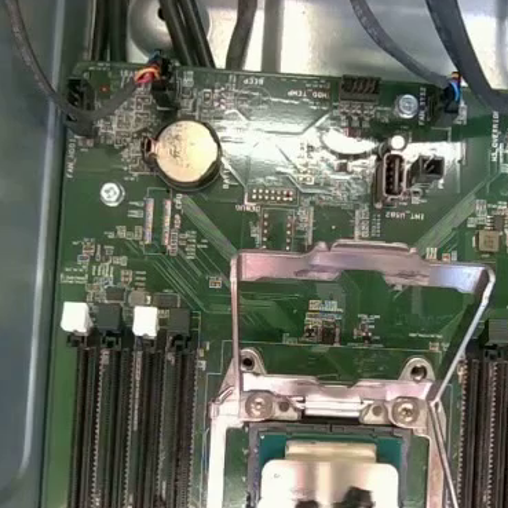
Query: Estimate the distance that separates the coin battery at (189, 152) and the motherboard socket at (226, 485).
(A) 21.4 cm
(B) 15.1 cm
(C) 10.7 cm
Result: (C) 10.7 cm
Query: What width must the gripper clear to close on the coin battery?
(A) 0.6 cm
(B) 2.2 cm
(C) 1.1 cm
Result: (B) 2.2 cm
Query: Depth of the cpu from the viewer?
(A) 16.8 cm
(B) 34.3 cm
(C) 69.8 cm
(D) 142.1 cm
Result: (A) 16.8 cm
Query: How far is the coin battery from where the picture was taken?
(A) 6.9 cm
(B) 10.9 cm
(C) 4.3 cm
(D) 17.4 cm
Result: (D) 17.4 cm
